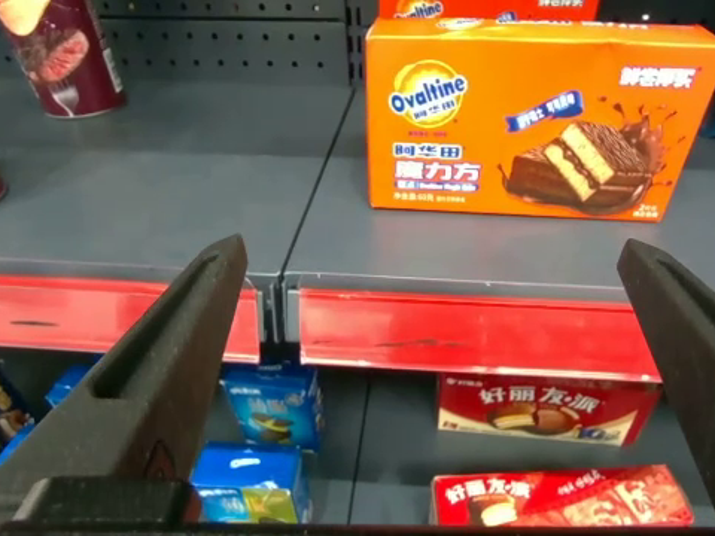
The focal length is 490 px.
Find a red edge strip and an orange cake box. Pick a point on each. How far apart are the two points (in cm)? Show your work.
Red edge strip: at (389, 329), depth ~ 25.7 cm
Orange cake box: at (534, 116), depth ~ 25.9 cm
Offset in the image plane ~ 13.7 cm
Depth offset = 25.9 - 25.7 = 0.2 cm
Total distance = sqrt(offset in the image plane**2 + depth offset**2) = sqrt(13.7**2 + 0.2**2) = 13.7 cm
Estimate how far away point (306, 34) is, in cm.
45.4
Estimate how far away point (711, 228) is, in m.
0.28
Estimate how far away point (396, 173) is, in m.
0.29
